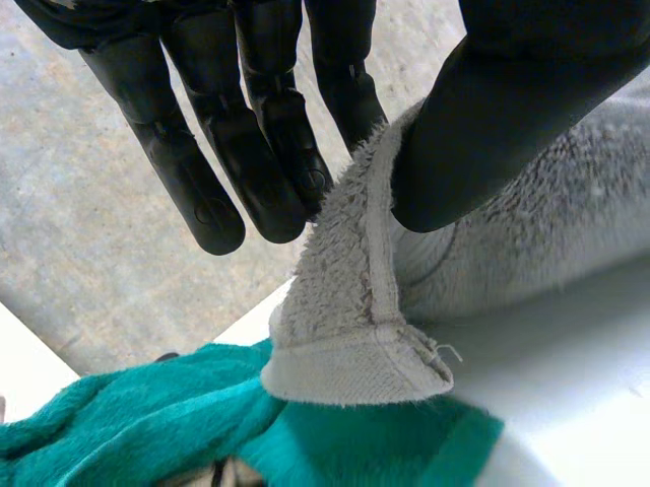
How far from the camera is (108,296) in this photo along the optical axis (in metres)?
0.584

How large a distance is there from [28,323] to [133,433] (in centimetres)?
50.8

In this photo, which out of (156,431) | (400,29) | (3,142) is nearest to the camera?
(156,431)

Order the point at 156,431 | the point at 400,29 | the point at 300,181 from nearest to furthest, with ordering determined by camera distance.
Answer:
the point at 300,181 → the point at 156,431 → the point at 400,29

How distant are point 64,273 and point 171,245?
0.151 m

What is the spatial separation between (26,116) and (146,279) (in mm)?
267

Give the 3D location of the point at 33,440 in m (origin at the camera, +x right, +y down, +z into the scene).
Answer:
(-0.155, 0.103, 0.210)

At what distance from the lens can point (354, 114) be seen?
6.04 inches

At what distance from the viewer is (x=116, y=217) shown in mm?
571

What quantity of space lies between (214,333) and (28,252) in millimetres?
282

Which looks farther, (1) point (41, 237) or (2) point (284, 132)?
(1) point (41, 237)

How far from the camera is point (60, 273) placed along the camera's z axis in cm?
56.4

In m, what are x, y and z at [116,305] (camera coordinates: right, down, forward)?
(-0.311, 0.088, 0.588)

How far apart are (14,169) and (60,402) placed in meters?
0.428

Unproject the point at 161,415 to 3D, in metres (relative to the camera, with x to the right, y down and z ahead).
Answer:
(-0.080, 0.083, 0.194)

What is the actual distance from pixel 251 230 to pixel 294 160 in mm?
490

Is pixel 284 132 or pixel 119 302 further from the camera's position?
pixel 119 302

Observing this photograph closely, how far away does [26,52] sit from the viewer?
0.518 m

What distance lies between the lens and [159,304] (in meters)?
0.603

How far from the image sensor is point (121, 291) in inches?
23.11

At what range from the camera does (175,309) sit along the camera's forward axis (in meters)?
0.609

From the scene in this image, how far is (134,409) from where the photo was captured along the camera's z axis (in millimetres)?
228
